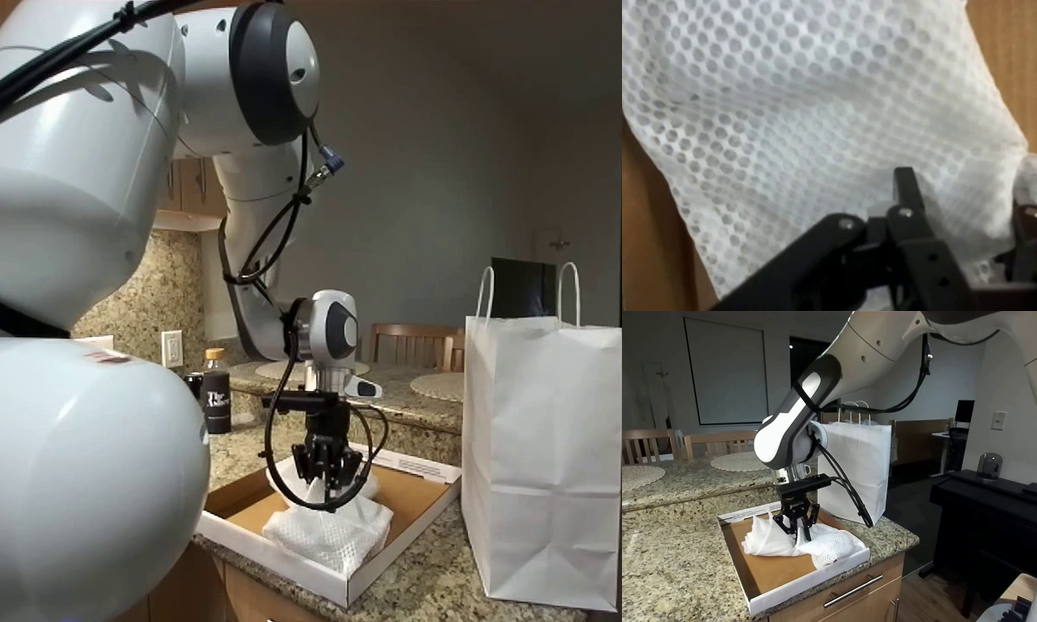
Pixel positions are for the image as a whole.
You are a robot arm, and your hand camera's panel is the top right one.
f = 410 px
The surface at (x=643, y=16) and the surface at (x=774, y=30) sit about 5.4 centimeters from each other.
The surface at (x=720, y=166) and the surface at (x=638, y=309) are 8.0 centimeters apart.
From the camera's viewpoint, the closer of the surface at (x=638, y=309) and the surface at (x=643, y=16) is the surface at (x=643, y=16).
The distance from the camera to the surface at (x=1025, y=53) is 18.2 centimeters.
